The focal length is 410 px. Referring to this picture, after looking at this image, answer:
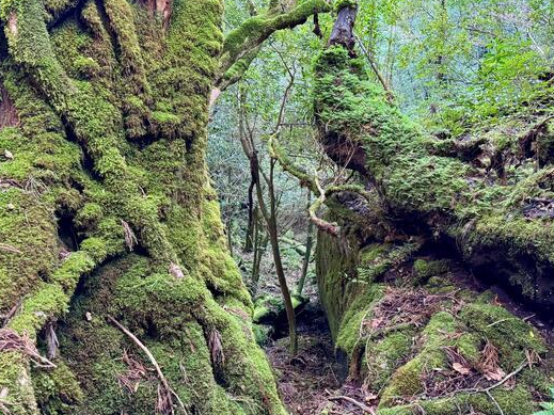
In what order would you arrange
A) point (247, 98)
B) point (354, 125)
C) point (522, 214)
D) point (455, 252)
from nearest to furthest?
point (522, 214)
point (455, 252)
point (354, 125)
point (247, 98)

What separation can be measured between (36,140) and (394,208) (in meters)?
4.51

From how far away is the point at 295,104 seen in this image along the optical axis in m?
13.1

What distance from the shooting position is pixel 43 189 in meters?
3.00

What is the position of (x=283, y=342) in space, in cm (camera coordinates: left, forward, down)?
(-15, 889, 296)

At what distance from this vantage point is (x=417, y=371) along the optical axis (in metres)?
4.00

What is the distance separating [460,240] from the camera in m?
5.00

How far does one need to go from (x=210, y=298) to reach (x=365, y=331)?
2.51 metres

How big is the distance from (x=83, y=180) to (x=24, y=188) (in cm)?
44

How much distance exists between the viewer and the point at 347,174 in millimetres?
7909

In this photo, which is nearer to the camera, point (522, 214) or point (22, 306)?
point (22, 306)

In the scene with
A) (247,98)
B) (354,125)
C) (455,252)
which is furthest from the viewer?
(247,98)

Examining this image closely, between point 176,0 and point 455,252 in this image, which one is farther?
point 455,252

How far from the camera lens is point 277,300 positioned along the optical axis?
10.5 metres

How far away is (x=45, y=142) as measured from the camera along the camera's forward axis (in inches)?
127

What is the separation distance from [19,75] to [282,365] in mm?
6077

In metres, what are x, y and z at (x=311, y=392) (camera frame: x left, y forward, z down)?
(-0.48, 5.70, 2.60)

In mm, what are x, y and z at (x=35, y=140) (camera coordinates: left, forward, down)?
(1836, 3213, -511)

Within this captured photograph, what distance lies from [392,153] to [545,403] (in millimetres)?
3768

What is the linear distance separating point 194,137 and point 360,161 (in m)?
3.14

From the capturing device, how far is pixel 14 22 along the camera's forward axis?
333 cm

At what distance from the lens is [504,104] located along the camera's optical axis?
673 centimetres

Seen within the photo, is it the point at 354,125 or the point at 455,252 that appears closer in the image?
the point at 455,252
